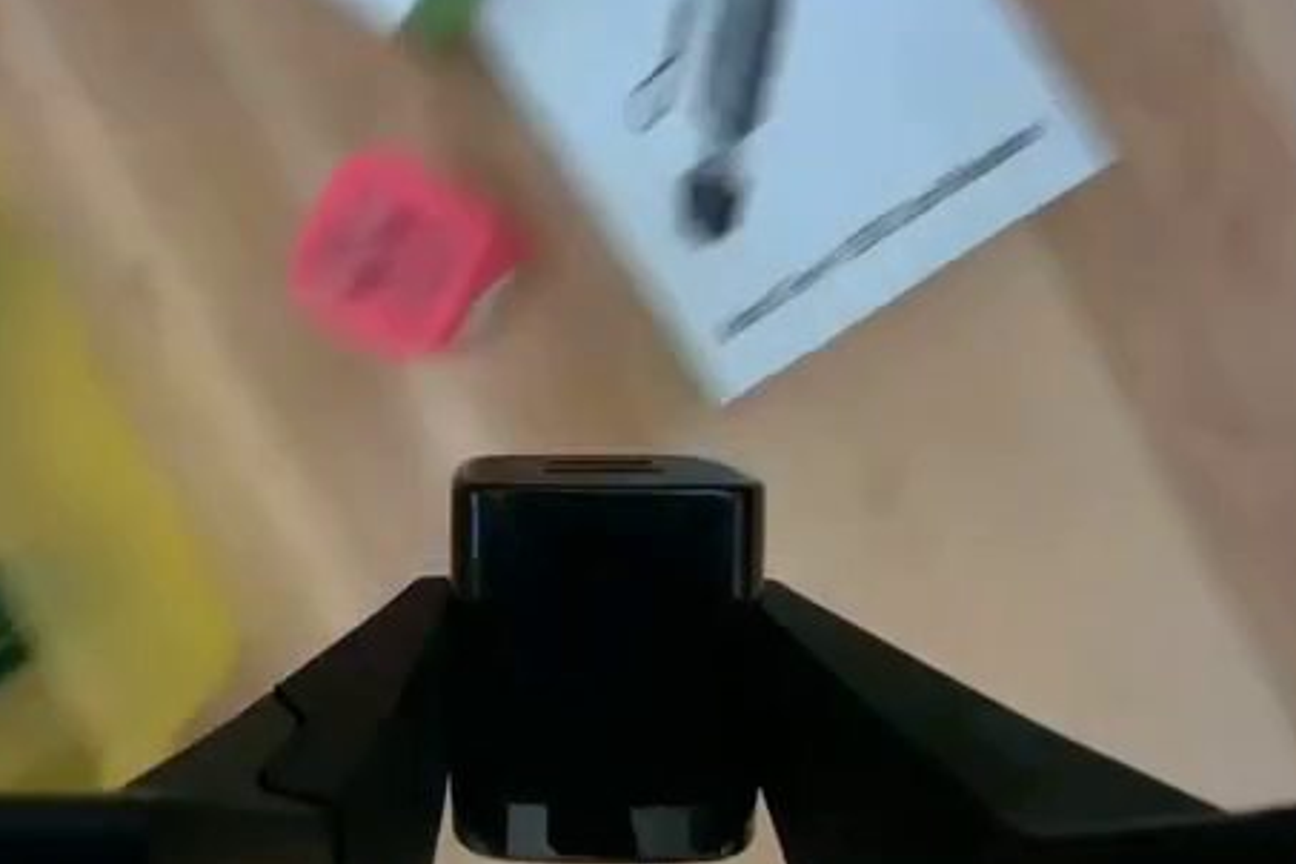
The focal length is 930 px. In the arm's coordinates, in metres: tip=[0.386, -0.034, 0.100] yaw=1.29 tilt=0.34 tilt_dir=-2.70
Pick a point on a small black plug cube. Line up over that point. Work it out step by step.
Small black plug cube: at (607, 559)
Going straight down, the gripper lands at: (606, 625)
Offset right in the picture ~ 0.002 m
Offset up in the picture ~ 0.011 m
Picture right, in the arm's axes = (cos(yaw), sin(yaw)) = (cos(1.29), sin(1.29)) = (0.277, 0.961)
Picture up, in the arm's axes = (-sin(yaw), cos(yaw)) = (-0.961, 0.277)
Move = offset right * picture right + offset up * picture up = 0.002 * (0.277, 0.961) + 0.011 * (-0.961, 0.277) = (-0.010, 0.005) m
Target = tip + move = (0.386, -0.034) + (-0.010, 0.005) = (0.376, -0.029) m
Distance to move = sqrt((-0.010)**2 + 0.005**2) = 0.011 m
Lined up to begin with (within 0.02 m)? 0.011 < 0.02, so yes
